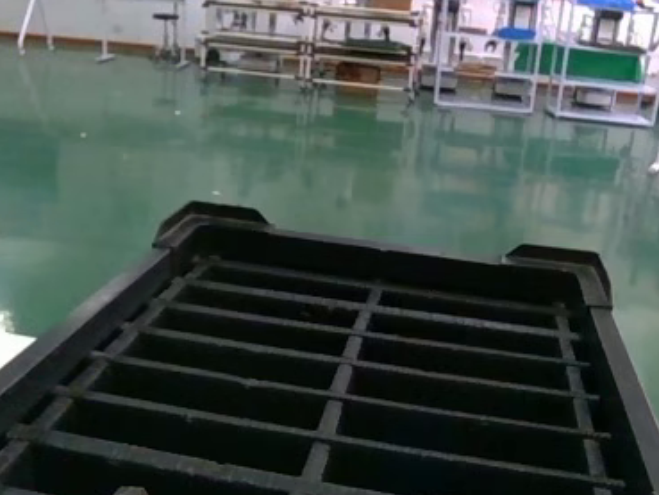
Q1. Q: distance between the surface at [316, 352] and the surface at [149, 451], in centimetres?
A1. 14.2

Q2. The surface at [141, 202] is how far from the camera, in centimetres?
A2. 317.9

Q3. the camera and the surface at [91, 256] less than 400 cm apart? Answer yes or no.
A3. yes

